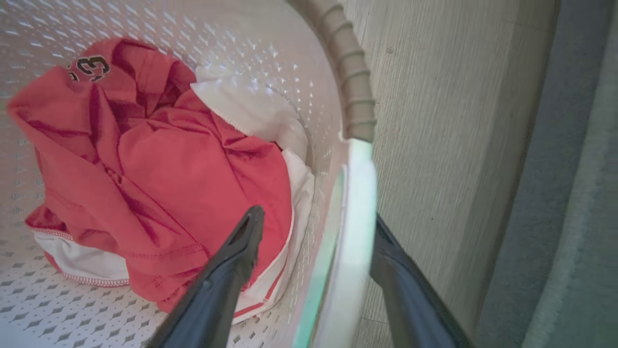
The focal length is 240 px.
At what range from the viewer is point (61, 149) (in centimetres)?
14.4

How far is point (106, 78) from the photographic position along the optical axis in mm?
166

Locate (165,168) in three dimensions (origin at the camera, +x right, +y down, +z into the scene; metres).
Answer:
(-0.095, -0.003, 0.158)

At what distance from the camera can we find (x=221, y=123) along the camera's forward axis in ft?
0.551

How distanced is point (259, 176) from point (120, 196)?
0.297 feet

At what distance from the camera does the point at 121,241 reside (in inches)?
5.69

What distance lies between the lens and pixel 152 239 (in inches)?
6.06

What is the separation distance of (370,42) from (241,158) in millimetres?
175

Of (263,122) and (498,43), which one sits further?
(498,43)

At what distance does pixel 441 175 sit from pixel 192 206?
220 mm

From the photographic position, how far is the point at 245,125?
16.5cm

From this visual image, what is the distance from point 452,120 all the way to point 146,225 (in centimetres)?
27.1

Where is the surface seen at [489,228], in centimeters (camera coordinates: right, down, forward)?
(17.5, 5.4, 22.5)

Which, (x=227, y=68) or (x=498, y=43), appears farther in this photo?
(x=498, y=43)

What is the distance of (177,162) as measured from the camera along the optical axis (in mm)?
159

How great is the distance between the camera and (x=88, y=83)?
0.162 metres

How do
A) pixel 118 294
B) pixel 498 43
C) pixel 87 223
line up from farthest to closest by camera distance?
pixel 498 43 → pixel 118 294 → pixel 87 223

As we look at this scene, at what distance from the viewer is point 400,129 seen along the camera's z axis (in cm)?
23.4

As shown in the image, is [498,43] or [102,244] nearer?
[102,244]

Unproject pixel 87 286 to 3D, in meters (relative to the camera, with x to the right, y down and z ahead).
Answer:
(-0.174, 0.090, 0.180)

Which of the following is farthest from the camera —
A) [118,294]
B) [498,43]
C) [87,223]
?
[498,43]

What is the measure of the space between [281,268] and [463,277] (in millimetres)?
185
